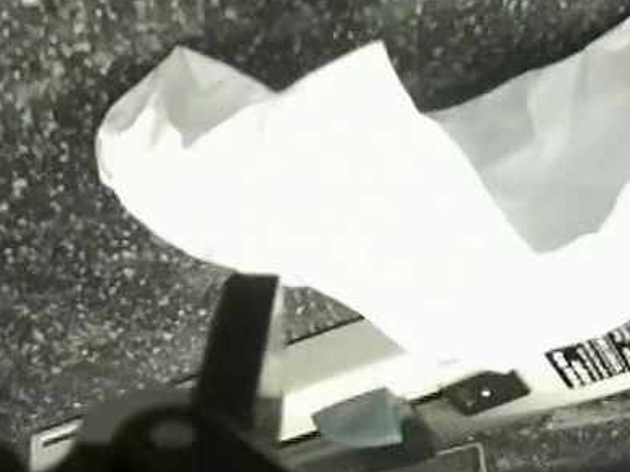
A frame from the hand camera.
How far from the spot at pixel (65,215) is the spot at pixel (350,169)? In centimeters, please. A rough figure will do.

About 14 centimeters

How far from the spot at pixel (232,430) is the spot at pixel (139,440)? In centimeters, please. A rough figure will do.

About 1 centimeter

How far from the spot at pixel (571,21) is the spot at pixel (347,179)? In centimeters, please. A rough figure will do.

About 10 centimeters

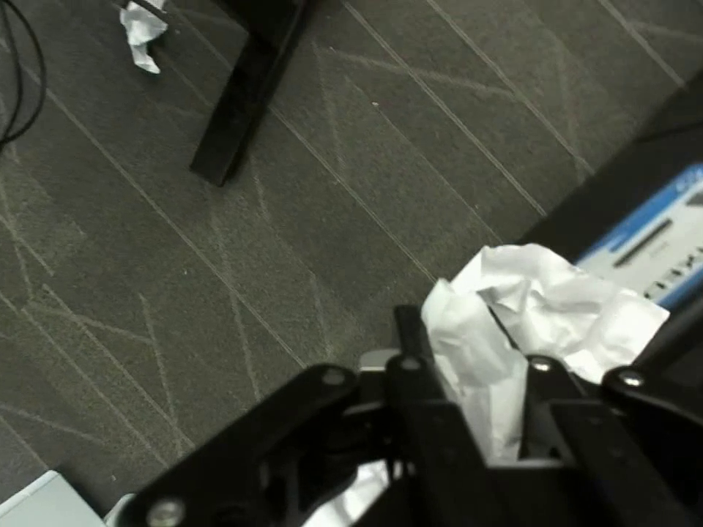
How far from the spot at pixel (294,298) is the spot at pixel (245,219)? In centimeters, please. A rough figure will do.

About 18 centimeters

How far from the paper scrap at (140,33) is the spot at pixel (249,200)? In centimeters, please. A rough figure will do.

About 38 centimeters

How far from the spot at pixel (488,200) is the spot at pixel (302,252)? In centimeters, please. A rough figure will do.

About 36 centimeters

